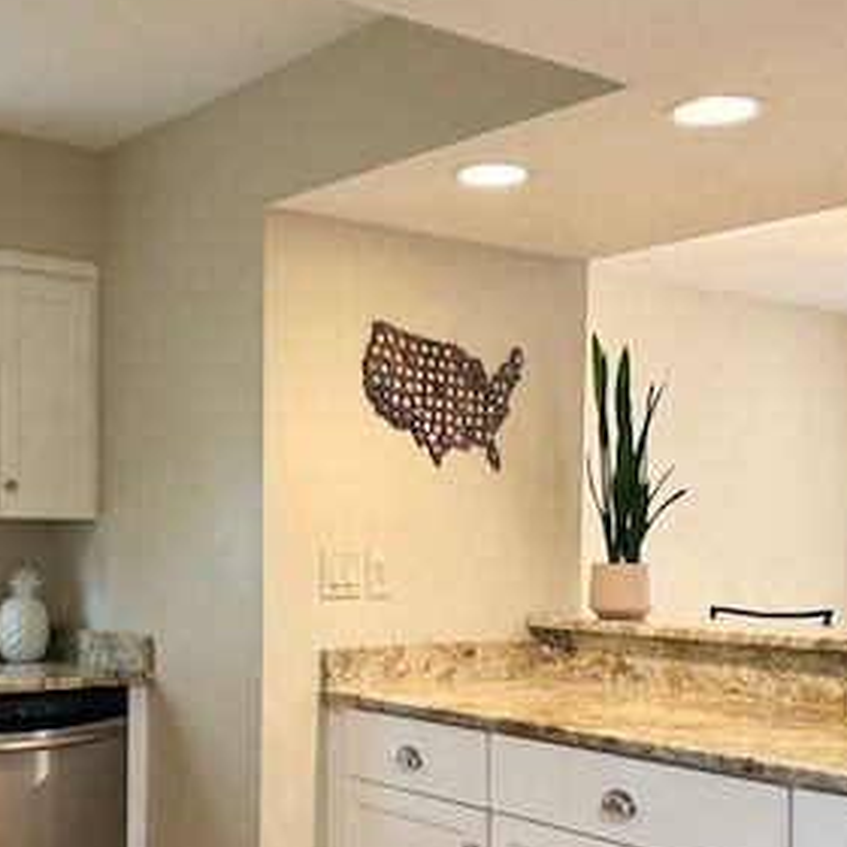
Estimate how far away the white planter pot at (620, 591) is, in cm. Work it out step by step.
Endpoints: (588, 591), (650, 591)
Physical span: about 16.3 cm
Apparent span = 650 - 588 = 62 px
Focal length: about 1330 px
Depth = focal length * physical span / apparent span = 1330 * 16.3 / 62 = 349.7 cm
